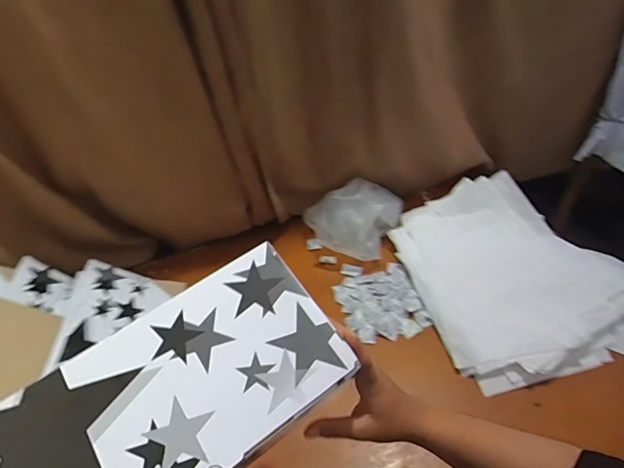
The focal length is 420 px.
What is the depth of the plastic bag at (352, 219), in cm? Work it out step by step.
Edges: (302, 215), (381, 254)
True size ≈ 20.2 cm
Size in the image = √((381 − 302)² + (254 − 215)²) = 88 px
Depth = focal length × true size ÷ size in the image = 420 × 20.2 ÷ 88 = 96.4 cm
